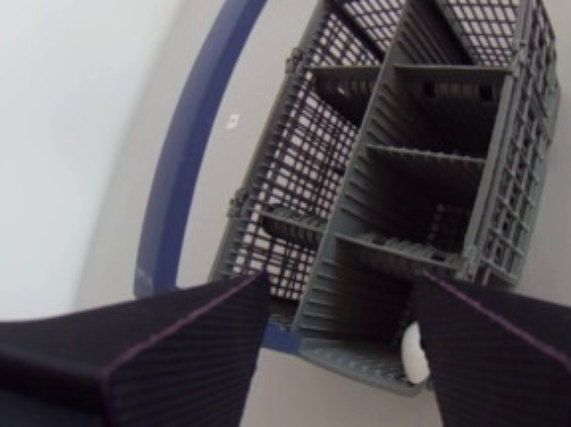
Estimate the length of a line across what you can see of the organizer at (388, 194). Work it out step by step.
True size ≈ 16.9 cm
Edges: (274, 112), (535, 215)
Size in the image = sqrt((535 - 274)^2 + (215 - 112)^2) = 281 px
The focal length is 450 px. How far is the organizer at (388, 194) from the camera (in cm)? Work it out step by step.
Distance from the camera = focal length * true size / size in the image = 450 * 16.9 / 281 = 27.1 cm
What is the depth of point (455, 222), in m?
0.29
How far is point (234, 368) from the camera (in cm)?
8.5
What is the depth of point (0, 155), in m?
0.50
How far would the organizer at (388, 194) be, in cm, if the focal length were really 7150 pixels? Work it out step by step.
Distance from the camera = focal length * true size / size in the image = 7150 * 16.9 / 281 = 430.0 cm
